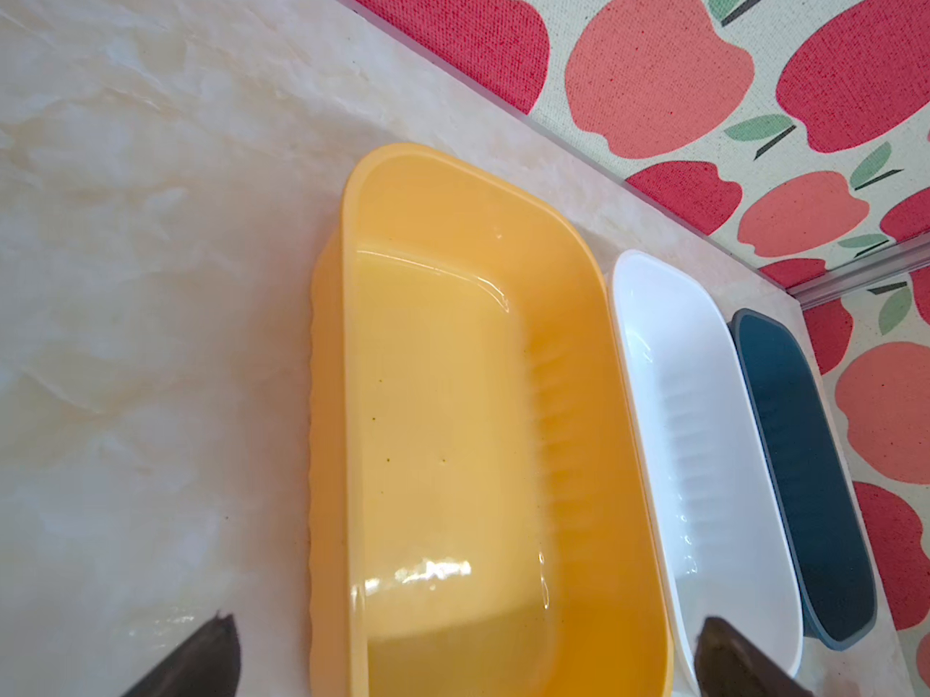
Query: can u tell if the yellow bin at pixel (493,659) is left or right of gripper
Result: right
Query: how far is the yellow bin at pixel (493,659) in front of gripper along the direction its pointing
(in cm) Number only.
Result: 8.9
